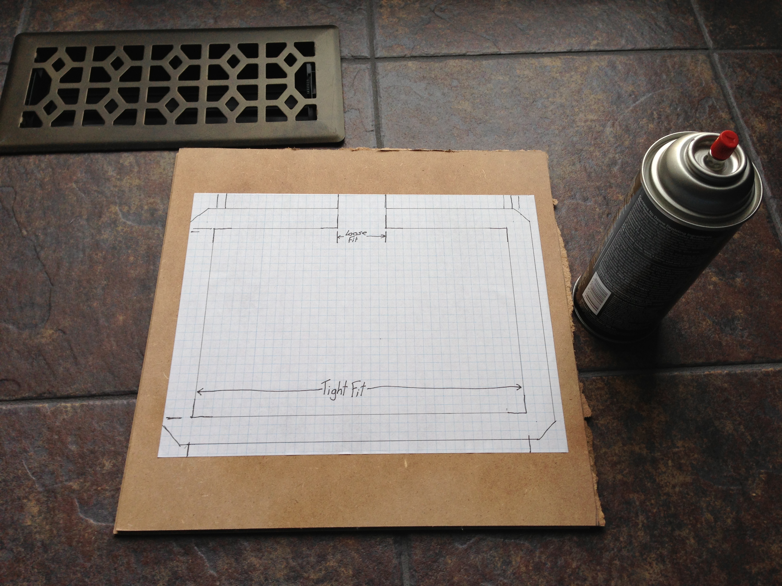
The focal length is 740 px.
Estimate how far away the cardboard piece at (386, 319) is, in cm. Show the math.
Endpoints: (117, 511), (601, 511)
Real span ≈ 36.5 cm
Span in the image = 601 - 117 = 484 px
Depth = focal length · real span / span in the image = 740 · 36.5 / 484 = 55.8 cm
